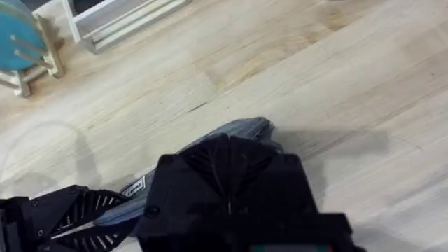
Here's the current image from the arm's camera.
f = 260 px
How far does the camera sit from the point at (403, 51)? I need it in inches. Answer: 13.1
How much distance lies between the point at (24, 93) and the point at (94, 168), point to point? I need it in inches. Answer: 7.2
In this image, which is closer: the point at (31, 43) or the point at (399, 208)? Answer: point at (399, 208)
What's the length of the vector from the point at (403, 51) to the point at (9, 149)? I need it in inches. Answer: 24.0
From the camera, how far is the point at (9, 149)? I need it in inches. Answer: 16.5
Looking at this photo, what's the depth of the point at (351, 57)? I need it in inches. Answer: 13.5
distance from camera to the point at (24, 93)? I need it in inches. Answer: 16.6
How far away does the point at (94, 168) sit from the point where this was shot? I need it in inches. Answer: 15.2
